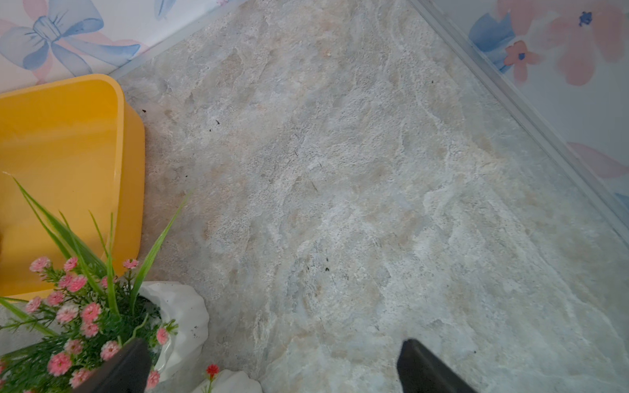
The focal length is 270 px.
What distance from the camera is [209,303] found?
0.30m

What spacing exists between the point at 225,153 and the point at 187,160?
0.182ft

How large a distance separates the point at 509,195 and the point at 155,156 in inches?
17.98

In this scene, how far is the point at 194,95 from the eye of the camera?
1.264 ft

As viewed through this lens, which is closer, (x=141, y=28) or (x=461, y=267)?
(x=461, y=267)

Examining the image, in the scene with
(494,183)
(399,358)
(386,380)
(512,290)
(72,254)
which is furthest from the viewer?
(494,183)

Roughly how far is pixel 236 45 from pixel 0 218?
1.433 feet

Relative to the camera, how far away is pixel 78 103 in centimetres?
33.0

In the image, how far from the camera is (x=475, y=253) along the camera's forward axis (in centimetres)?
32.2

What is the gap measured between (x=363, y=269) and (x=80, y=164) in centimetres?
42.6

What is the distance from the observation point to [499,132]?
0.36 m

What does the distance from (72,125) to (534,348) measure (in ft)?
2.10

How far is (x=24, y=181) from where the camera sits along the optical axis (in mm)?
351

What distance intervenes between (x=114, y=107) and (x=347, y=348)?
421 mm

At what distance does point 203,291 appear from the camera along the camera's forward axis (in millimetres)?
307

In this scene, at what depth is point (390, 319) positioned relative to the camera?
30.1 cm

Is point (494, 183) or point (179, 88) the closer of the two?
point (494, 183)

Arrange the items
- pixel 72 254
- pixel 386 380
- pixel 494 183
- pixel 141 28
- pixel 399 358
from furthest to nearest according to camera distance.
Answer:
pixel 141 28 → pixel 494 183 → pixel 386 380 → pixel 72 254 → pixel 399 358

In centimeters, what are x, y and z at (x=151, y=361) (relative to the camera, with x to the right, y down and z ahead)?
(-5.0, 4.7, 7.4)

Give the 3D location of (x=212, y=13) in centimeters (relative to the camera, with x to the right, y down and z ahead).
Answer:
(-16.7, -27.4, 41.2)

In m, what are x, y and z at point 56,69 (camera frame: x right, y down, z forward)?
(-0.394, -0.182, 0.355)

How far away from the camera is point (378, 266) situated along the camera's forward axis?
316 mm

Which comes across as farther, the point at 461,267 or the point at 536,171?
the point at 536,171
